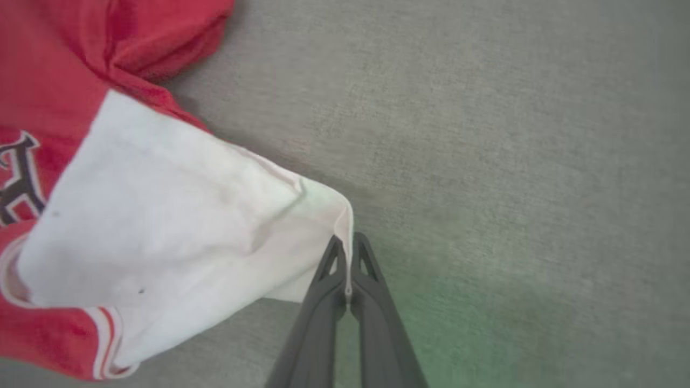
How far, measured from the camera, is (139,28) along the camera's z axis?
0.173 m

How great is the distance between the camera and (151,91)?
0.162 meters

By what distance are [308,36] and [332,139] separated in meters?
0.089

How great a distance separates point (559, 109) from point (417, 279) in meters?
0.131

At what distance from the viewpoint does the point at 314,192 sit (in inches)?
5.03

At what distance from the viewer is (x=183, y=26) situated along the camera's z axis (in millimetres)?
173

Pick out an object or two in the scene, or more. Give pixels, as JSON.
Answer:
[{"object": "red-and-white jersey garment", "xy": [162, 215]}]

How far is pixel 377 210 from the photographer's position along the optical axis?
0.471ft

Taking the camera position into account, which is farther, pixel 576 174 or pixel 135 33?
pixel 135 33

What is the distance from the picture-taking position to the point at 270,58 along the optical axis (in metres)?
0.187

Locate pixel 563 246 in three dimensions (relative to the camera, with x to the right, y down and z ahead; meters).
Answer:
(0.109, 0.026, 0.130)

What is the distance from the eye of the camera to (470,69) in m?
0.168

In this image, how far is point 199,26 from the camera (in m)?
0.177

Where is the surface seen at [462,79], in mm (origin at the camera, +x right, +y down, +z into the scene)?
(74, -71, 166)

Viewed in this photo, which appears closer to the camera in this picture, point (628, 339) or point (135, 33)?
point (628, 339)

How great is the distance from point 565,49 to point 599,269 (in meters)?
0.141

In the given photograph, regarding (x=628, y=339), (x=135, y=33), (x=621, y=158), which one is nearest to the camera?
(x=628, y=339)

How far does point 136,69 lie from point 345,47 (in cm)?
13.9
